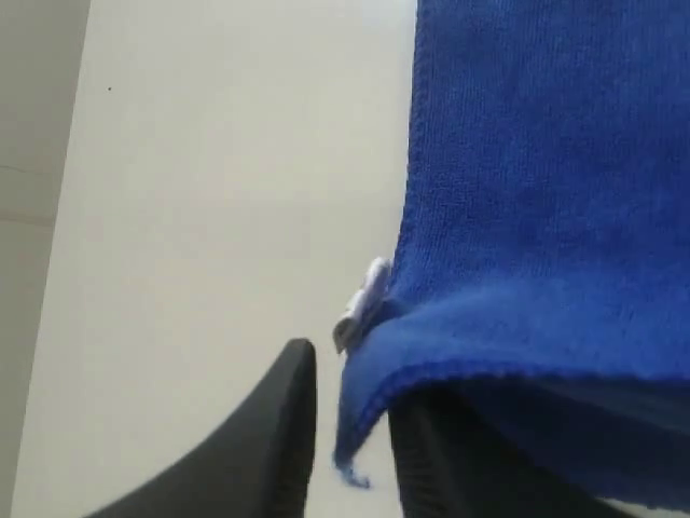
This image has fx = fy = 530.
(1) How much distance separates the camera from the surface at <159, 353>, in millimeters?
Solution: 279 mm.
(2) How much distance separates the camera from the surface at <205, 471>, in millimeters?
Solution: 72 mm.
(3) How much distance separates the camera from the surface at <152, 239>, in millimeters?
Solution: 298 mm.
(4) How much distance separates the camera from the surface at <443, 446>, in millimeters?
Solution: 81 mm.
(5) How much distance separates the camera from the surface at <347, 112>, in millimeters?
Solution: 218 mm.
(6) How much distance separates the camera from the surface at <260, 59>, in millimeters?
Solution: 259 mm.
